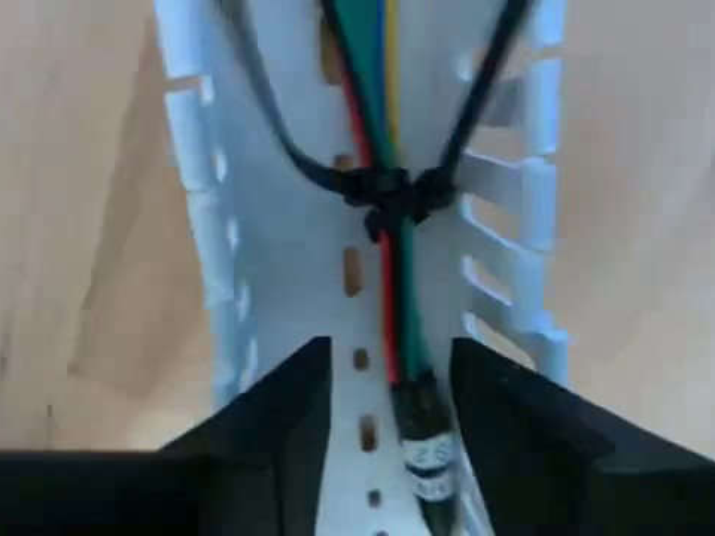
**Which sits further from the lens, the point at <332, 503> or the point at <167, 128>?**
the point at <332, 503>

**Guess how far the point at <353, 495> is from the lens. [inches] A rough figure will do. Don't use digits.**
six inches

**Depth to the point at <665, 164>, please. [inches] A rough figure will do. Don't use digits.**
five inches

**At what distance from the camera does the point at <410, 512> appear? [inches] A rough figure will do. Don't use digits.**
six inches

